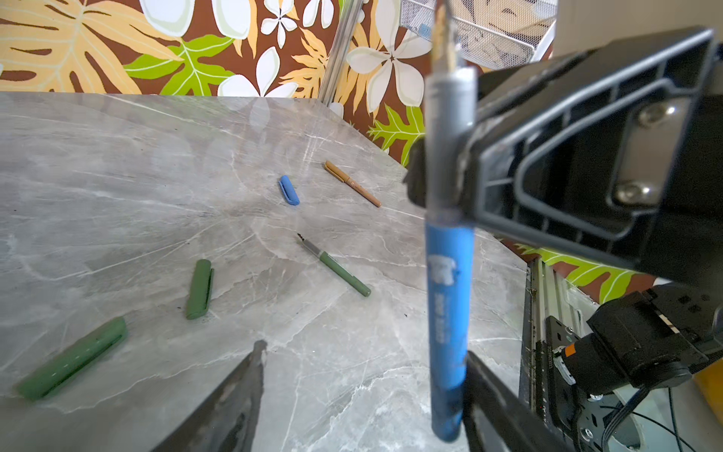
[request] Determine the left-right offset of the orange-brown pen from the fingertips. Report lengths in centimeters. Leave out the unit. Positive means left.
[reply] +3.3
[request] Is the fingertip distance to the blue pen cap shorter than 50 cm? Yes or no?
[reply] Yes.
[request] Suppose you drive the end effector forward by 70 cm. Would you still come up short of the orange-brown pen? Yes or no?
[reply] No.
